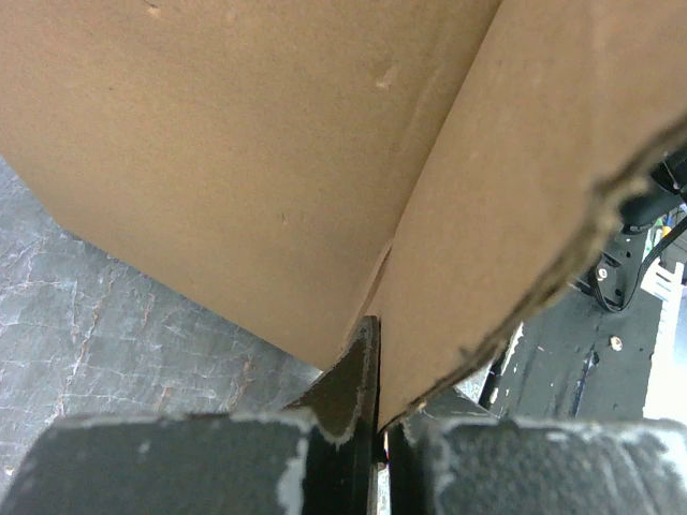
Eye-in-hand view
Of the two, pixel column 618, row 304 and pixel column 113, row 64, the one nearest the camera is pixel column 113, row 64.
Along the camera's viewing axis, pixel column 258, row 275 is 8 inches out.
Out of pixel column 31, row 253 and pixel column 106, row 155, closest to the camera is pixel column 106, row 155.
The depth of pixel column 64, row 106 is 6 inches.
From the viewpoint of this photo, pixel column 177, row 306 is 11 inches away.
